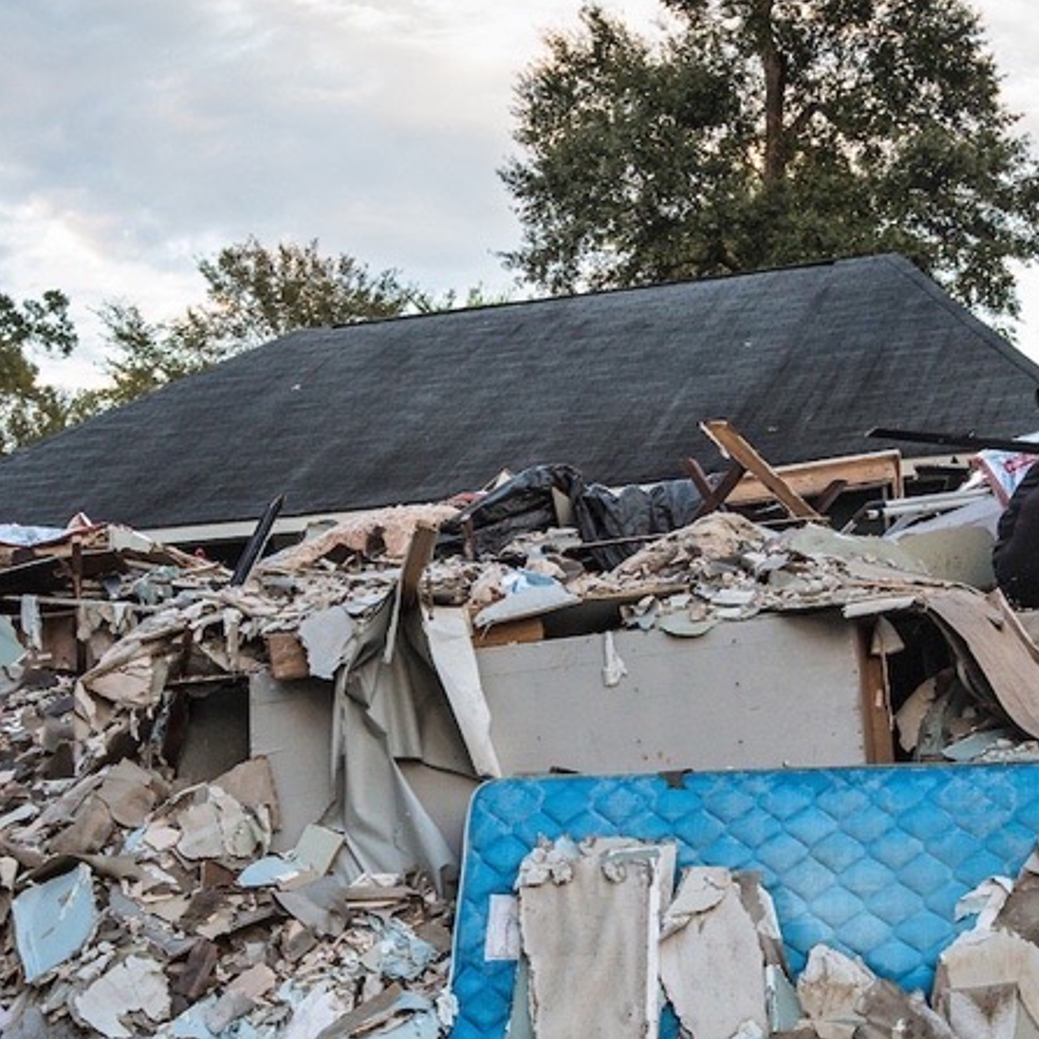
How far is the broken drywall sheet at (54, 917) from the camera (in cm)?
542.2
